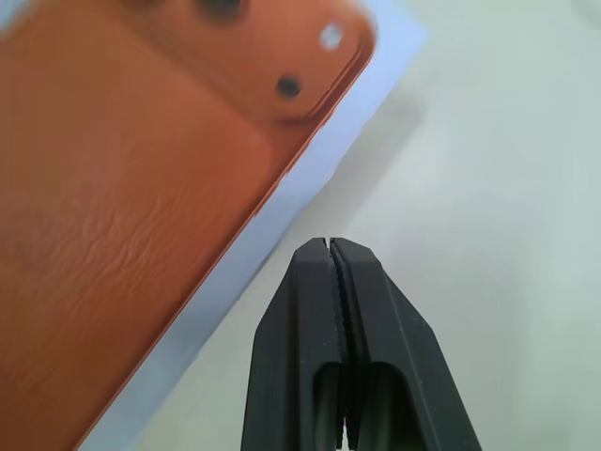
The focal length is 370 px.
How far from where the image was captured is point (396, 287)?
7.4 cm

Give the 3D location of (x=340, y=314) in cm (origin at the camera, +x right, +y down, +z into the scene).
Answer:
(0.8, 1.7, 6.9)

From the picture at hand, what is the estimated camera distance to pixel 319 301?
2.68 inches

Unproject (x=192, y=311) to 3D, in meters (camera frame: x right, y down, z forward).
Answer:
(-0.025, 0.021, 0.090)

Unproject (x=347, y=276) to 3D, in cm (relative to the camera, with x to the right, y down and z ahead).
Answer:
(1.0, 1.0, 7.4)

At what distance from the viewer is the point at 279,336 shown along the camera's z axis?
0.212ft

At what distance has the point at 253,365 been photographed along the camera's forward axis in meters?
0.06

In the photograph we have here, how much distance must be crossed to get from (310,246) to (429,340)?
0.03m

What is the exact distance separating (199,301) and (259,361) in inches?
1.30

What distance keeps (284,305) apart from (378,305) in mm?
18

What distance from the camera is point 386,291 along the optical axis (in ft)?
0.23

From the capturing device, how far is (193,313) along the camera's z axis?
0.09 metres

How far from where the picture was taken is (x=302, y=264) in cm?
7.7

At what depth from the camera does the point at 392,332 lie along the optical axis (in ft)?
0.21

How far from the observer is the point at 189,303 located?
0.09 metres
